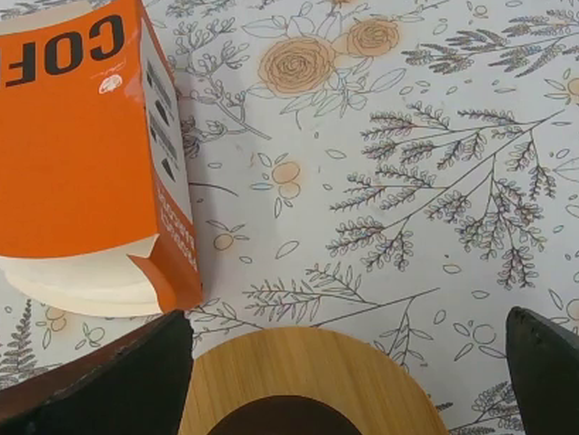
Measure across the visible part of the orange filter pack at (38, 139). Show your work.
Physical size: about 12.4 cm
Edge pixels: (17, 31), (73, 310)
Size in pixels = sqrt((73 - 17)^2 + (310 - 31)^2) = 285 px
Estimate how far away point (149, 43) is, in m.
0.24
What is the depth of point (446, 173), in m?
0.24
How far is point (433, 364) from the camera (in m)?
0.21
